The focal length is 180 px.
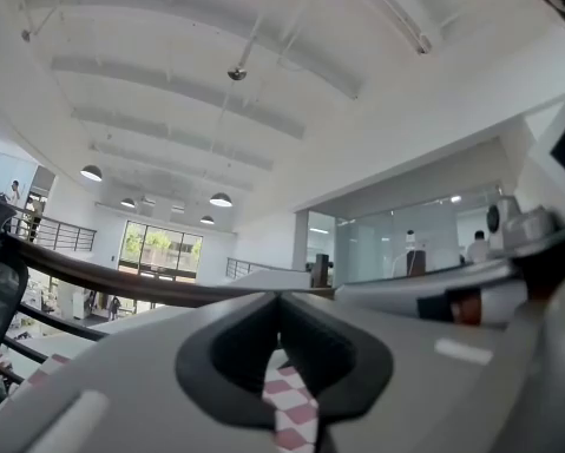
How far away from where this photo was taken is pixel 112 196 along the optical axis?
4062mm

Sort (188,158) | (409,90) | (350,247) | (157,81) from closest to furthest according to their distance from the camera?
(409,90) → (157,81) → (188,158) → (350,247)

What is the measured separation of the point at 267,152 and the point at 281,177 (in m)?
0.68

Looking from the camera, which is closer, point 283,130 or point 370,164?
point 370,164

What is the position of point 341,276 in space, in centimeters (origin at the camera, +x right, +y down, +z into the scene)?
(144.5, 124.7, 427.3)

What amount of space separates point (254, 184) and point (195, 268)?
124.53 inches

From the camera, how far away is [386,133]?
173.5 cm

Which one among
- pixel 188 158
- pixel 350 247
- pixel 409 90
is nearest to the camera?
pixel 409 90

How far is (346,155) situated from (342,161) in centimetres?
9.7

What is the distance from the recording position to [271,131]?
3.24 metres

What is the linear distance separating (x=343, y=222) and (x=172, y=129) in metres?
4.68

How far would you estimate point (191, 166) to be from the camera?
419.9 centimetres

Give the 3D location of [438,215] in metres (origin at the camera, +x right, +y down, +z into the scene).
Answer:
(3.054, -0.142, 2.894)

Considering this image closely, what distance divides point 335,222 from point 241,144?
298.6cm

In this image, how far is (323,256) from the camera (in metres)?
2.58

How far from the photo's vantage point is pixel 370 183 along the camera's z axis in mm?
2114

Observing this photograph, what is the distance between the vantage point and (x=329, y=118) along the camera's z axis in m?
2.68

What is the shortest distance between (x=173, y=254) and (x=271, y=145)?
14.061ft

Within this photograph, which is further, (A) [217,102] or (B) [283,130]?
(B) [283,130]

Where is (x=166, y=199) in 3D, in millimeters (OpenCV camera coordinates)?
(-3541, -753, 4797)

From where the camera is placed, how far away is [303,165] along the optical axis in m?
3.24

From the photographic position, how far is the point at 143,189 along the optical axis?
454.4cm
